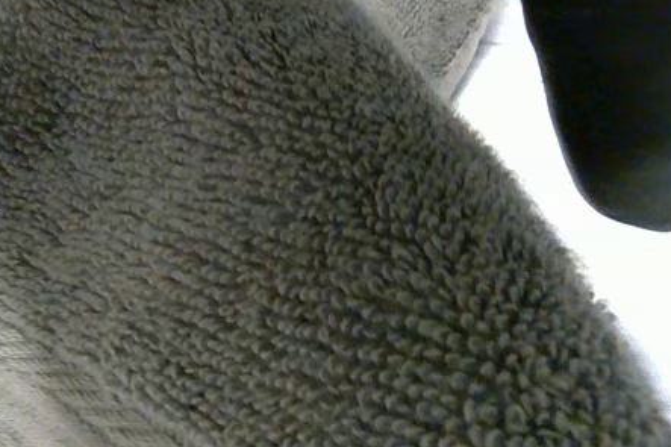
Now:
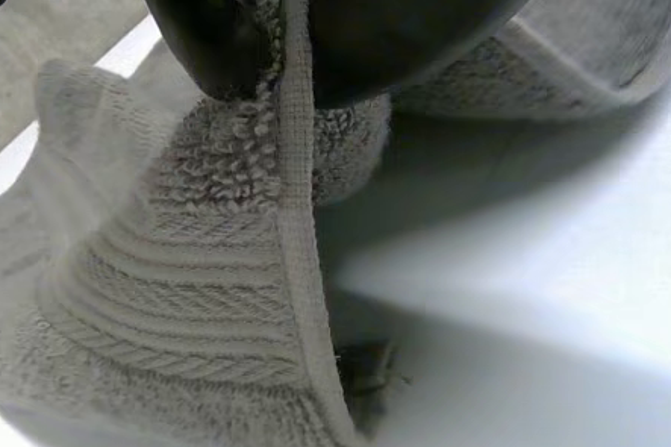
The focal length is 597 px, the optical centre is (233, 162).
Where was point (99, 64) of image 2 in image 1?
hidden
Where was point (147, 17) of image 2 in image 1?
out of view
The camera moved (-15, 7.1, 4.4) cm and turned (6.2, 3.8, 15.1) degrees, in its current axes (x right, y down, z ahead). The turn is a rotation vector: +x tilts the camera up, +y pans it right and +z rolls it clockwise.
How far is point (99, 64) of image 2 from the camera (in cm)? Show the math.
Match in image 1: hidden, so can't triangulate
Estimated depth: about 66.8 cm
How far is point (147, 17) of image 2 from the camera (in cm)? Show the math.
Match in image 1: out of view, so can't triangulate
Estimated depth: about 71.2 cm
